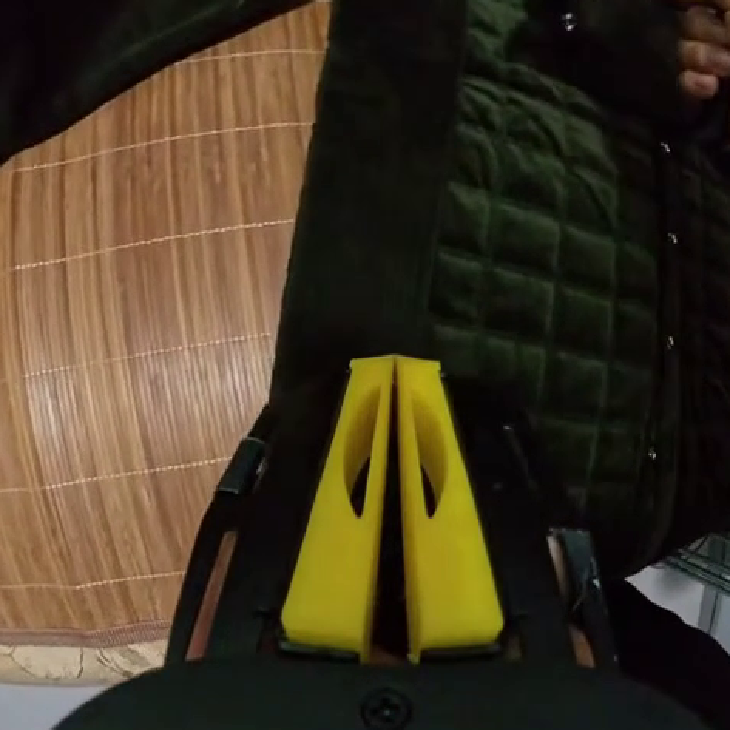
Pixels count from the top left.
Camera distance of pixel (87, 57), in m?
0.227m.
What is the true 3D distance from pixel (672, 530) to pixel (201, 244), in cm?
45.5cm.
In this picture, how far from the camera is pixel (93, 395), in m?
0.243m.
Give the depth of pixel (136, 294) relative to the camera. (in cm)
25.0cm.
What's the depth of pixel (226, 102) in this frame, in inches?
10.2in.
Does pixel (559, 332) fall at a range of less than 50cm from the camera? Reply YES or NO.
YES.
